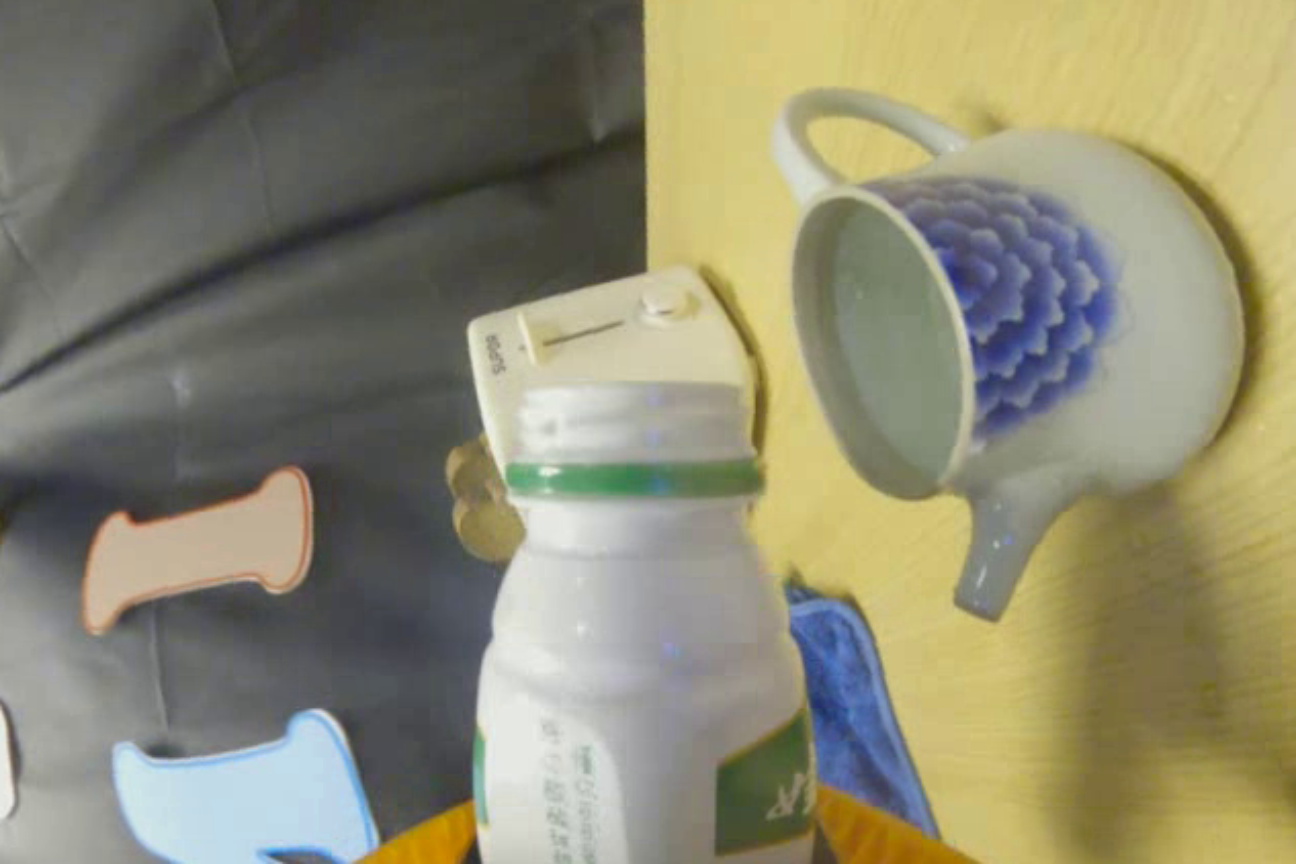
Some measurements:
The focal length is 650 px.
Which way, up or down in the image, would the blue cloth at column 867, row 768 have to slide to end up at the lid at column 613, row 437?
up
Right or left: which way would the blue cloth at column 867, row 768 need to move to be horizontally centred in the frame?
left
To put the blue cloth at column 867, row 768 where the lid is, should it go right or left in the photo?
left
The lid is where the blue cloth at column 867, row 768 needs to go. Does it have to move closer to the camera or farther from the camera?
closer
